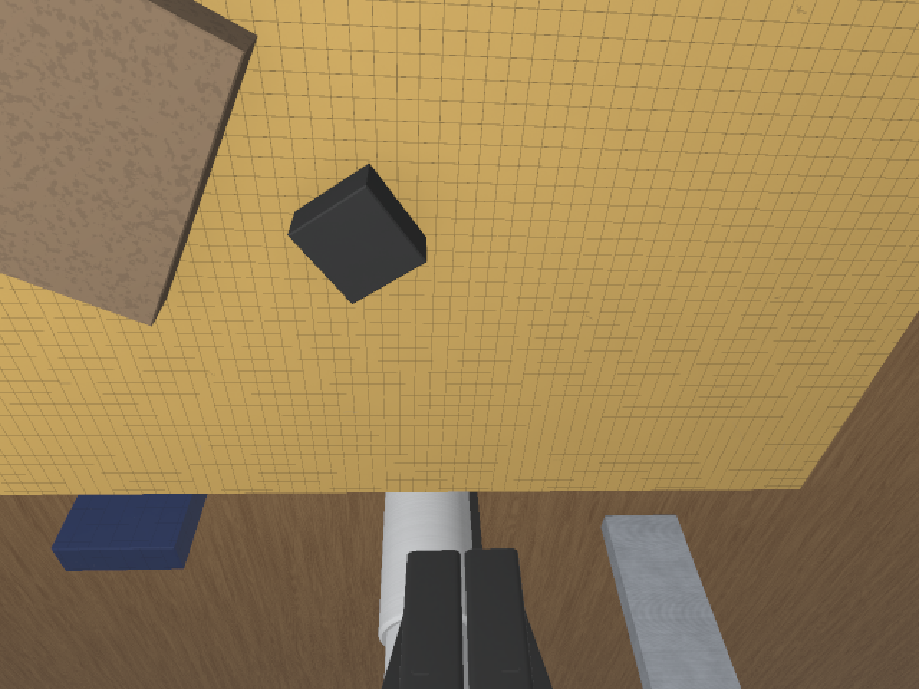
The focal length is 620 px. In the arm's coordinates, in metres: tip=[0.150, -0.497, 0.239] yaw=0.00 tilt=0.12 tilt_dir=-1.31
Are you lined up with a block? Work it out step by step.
Block: at (359, 234)
Going straight down, the gripper lands at: (436, 127)
Gap right in the image ≈ -0.037 m
Gap up in the image ≈ -0.039 m
Image right, in the arm's axes = (cos(yaw), sin(yaw)) = (cos(0.00), sin(0.00)) = (1.000, 0.000)
Image up, in the arm's axes = (-sin(yaw), cos(yaw)) = (0.000, 1.000)
Move = gap right × image right + gap up × image up = -0.037 × (1.000, 0.000) + (-0.039) × (0.000, 1.000) = (-0.037, -0.039) m
Target = tip + move = (0.150, -0.497) + (-0.037, -0.039) = (0.113, -0.536) m
Length of the move = √((-0.037)² + (-0.039)²) = 0.054 m
Lined up (within 0.02 m)? 0.054 ≥ 0.02, so no
